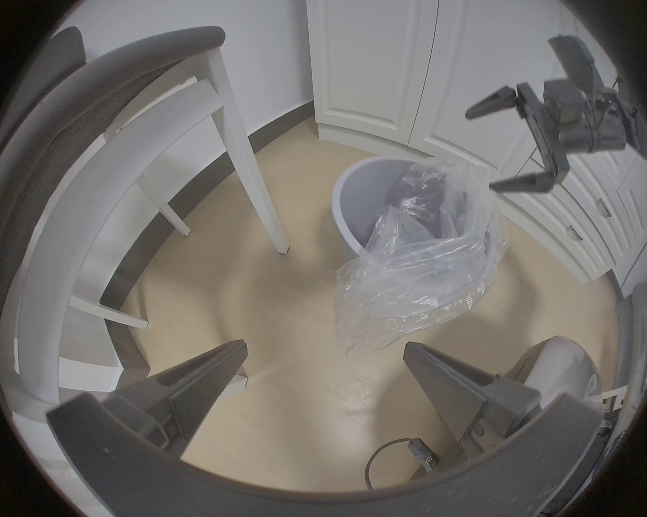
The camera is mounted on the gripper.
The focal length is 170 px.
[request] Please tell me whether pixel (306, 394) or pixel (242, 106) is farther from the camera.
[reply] pixel (242, 106)
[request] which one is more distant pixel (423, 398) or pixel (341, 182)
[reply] pixel (423, 398)
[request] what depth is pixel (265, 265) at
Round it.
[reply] 44 centimeters
